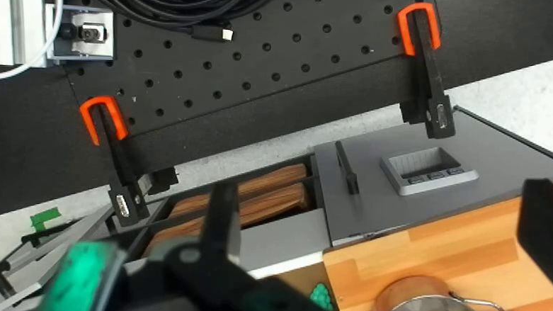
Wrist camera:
If I'm looking through this camera, how far away is the pot at (411, 292)? (Unit: metres) Answer in a sentence.
=> The camera is separated from the pot at (411, 292) by 0.609 m.
How far away does the spot at pixel (419, 270) sit from the point where this was shot? (Unit: metres) Answer in a sentence.
=> Seen from the camera, the spot at pixel (419, 270) lies at a depth of 0.632 m.
i need the depth for the spot at pixel (537, 222)
(Unit: metres) Answer in a sentence.
=> Looking through the camera, the spot at pixel (537, 222) is about 0.151 m away.
